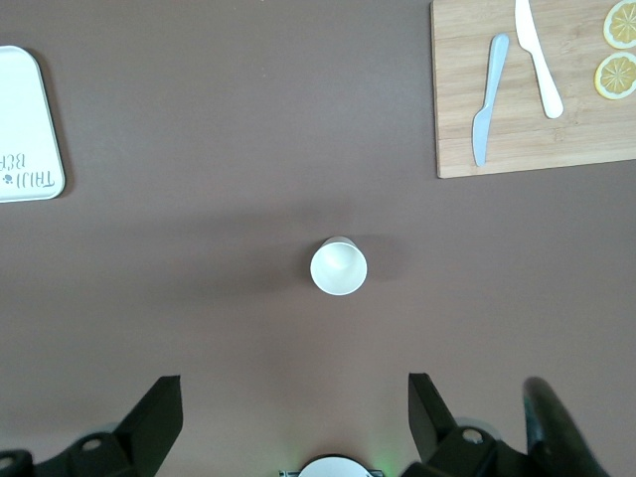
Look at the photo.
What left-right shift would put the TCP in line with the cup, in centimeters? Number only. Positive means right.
4.4

